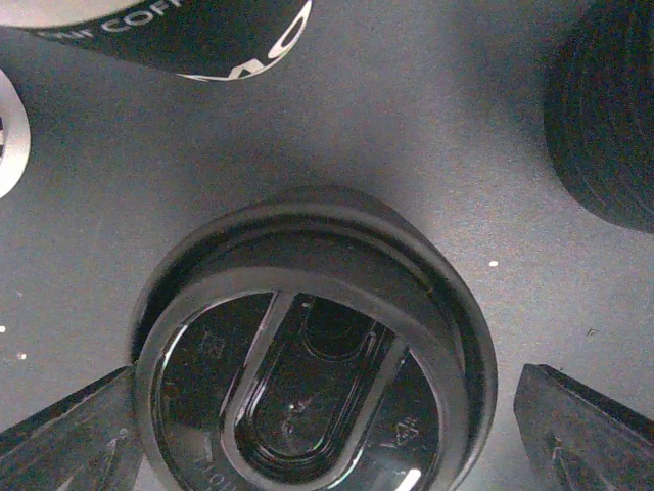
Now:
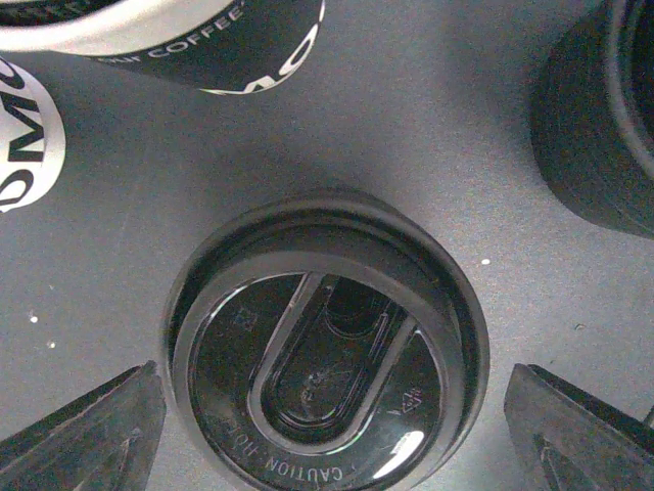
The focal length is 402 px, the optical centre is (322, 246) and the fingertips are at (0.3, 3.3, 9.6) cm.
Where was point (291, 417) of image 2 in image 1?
[271, 452]
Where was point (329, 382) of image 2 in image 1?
[312, 411]
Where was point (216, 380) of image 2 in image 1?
[182, 412]
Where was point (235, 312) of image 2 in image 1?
[199, 338]
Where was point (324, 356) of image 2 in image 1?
[304, 382]
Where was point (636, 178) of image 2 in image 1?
out of view
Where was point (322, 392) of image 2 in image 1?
[305, 423]
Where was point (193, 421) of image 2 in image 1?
[159, 459]
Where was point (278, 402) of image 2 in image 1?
[255, 434]
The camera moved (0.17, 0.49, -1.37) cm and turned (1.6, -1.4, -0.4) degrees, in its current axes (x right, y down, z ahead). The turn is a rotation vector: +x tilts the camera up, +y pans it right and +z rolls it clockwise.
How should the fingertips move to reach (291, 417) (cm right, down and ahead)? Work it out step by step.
Match in image 1: (271, 452)
Lens distortion: small
Corrected for the turn = (271, 452) rotated by (-1.6, 1.4, 0.4) degrees = (279, 465)
Disparity in y = 465 − 417 = 48 px
Pixels from centre = 465 − 246 = 219 px
Depth = (focal length × move down − pixels from centre × move ahead) ÷ disparity = (402 × 0.49 − 219 × (-1.37)) ÷ 48 = (196.98 − (-300.03)) ÷ 48 = 497.01 ÷ 48 = 10.4 cm
Right of the camera = (x − centre x) × depth ÷ focal length = (291 − 322) × 10.4 ÷ 402 = -0.8 cm
Down from the camera = (y − centre y) × depth ÷ focal length = (417 − 246) × 10.4 ÷ 402 = 4.4 cm
Offset = (right, down, depth) − fingertips = (-0.8, 4.4, 10.4) − (0.3, 3.3, 9.6) = (-1.1, 1.1, 0.8) cm
Between the fingers? maybe
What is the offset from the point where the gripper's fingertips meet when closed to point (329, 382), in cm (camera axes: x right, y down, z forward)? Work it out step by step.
Match in image 1: (312, 411)
Lens distortion: small
Corrected for the turn = (312, 411) rotated by (-1.6, 1.4, 0.4) degrees = (321, 424)
Disparity in y = 424 − 382 = 42 px
Pixels from centre = 424 − 246 = 178 px
Depth = (focal length × move down − pixels from centre × move ahead) ÷ disparity = (402 × 0.49 − 178 × (-1.37)) ÷ 42 = (196.98 − (-243.86)) ÷ 42 = 440.84 ÷ 42 = 10.5 cm
Right of the camera = (x − centre x) × depth ÷ focal length = (329 − 322) × 10.5 ÷ 402 = 0.2 cm
Down from the camera = (y − centre y) × depth ÷ focal length = (382 − 246) × 10.5 ÷ 402 = 3.6 cm
Offset = (right, down, depth) − fingertips = (0.2, 3.6, 10.5) − (0.3, 3.3, 9.6) = (-0.1, 0.3, 0.9) cm
Between the fingers? maybe
